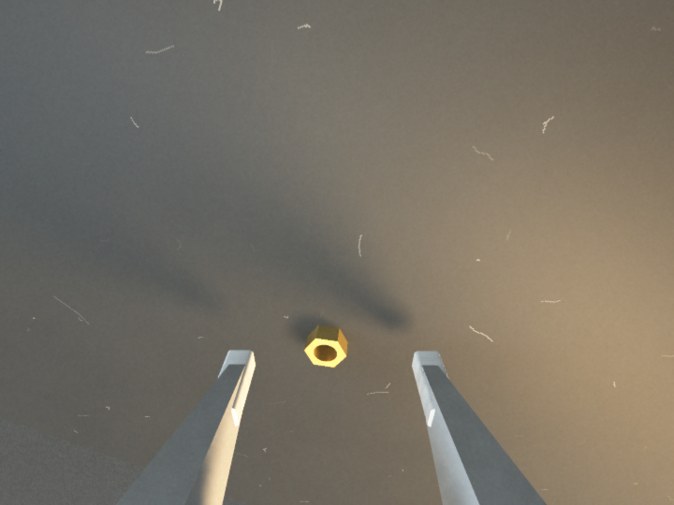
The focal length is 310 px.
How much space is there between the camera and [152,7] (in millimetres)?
86

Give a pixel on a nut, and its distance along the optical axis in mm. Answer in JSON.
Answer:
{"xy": [324, 352], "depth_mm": 142}

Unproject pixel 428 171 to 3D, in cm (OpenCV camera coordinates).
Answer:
(3.0, -2.6, 10.1)

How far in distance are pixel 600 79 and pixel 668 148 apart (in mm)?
31

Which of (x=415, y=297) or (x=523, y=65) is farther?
(x=415, y=297)

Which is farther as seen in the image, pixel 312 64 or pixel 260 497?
pixel 260 497

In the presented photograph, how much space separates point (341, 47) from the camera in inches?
3.40

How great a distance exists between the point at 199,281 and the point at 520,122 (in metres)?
0.130

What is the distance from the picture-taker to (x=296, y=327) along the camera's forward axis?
0.462 ft

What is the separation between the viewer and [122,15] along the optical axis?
0.088m

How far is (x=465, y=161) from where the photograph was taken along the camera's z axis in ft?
0.322

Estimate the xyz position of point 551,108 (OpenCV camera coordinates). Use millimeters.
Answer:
(61, -41, 89)

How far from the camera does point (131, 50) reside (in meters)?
0.092

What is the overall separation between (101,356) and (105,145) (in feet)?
0.385

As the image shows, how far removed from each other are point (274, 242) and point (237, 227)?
15 mm

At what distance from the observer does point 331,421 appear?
0.173 m

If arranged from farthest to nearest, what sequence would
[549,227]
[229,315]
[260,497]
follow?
[260,497]
[229,315]
[549,227]

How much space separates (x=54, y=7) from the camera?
8.8 centimetres
